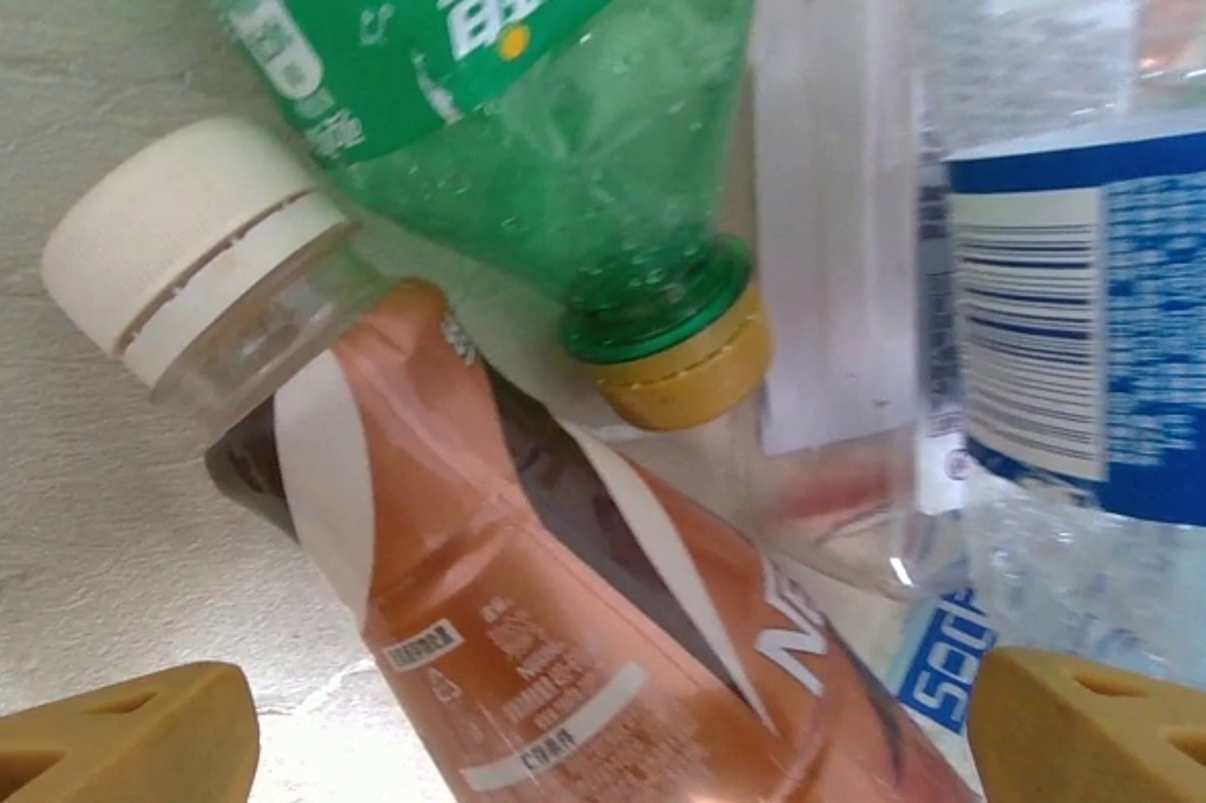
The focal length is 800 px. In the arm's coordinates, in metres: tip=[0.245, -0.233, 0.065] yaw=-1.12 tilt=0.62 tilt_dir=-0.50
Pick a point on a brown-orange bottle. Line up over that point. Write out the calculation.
Brown-orange bottle: at (628, 675)
Going straight down, the gripper lands at: (605, 692)
Gap right in the image ≈ 0.001 m
Gap up in the image ≈ 0.003 m
Image right, in the arm's axes = (cos(yaw), sin(yaw)) = (cos(-1.12), sin(-1.12)) = (0.436, -0.900)
Image up, in the arm's axes = (-sin(yaw), cos(yaw)) = (0.900, 0.436)
Move = gap right · image right + gap up · image up = 0.001 · (0.436, -0.900) + 0.003 · (0.900, 0.436) = (0.003, 0.000) m
Target = tip + move = (0.245, -0.233) + (0.003, 0.000) = (0.248, -0.233) m
Distance to move = √(0.003² + 0.000²) = 0.003 m
Lined up before moving (within 0.02 m)? 0.003 < 0.02, so yes
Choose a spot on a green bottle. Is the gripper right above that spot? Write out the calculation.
Green bottle: at (548, 101)
Going straight down, the gripper lands at: (605, 692)
Gap right in the image ≈ -0.005 m
Gap up in the image ≈ 0.067 m
Image right, in the arm's axes = (cos(yaw), sin(yaw)) = (cos(-1.12), sin(-1.12)) = (0.436, -0.900)
Image up, in the arm's axes = (-sin(yaw), cos(yaw)) = (0.900, 0.436)
Move = gap right · image right + gap up · image up = -0.005 · (0.436, -0.900) + 0.067 · (0.900, 0.436) = (0.058, 0.034) m
Target = tip + move = (0.245, -0.233) + (0.058, 0.034) = (0.303, -0.199) m
Distance to move = √(0.058² + 0.034²) = 0.067 m
Lined up (within 0.02 m)? 0.067 ≥ 0.02, so no
